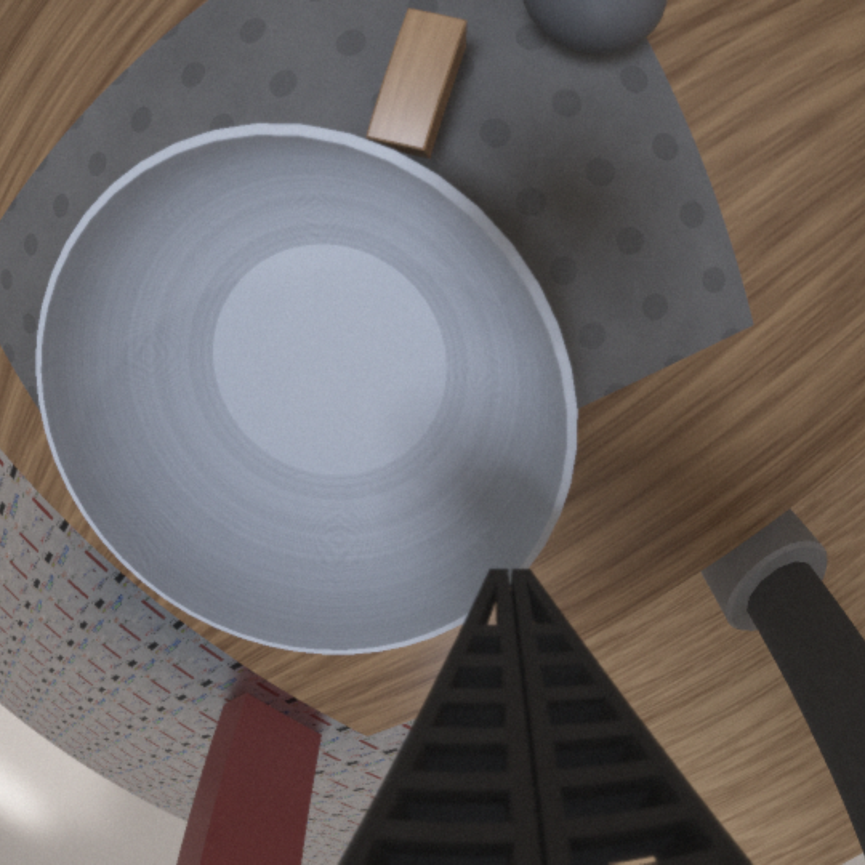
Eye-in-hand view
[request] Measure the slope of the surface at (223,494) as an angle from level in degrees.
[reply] 53
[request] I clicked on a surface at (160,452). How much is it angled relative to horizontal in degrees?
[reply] 60
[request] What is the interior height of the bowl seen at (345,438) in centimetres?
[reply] 8
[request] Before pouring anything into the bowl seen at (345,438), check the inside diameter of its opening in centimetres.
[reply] 20
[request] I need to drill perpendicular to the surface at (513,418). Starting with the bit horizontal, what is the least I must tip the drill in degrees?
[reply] 29
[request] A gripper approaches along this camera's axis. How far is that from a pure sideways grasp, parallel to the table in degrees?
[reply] 63
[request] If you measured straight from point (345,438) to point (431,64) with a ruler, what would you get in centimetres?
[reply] 18
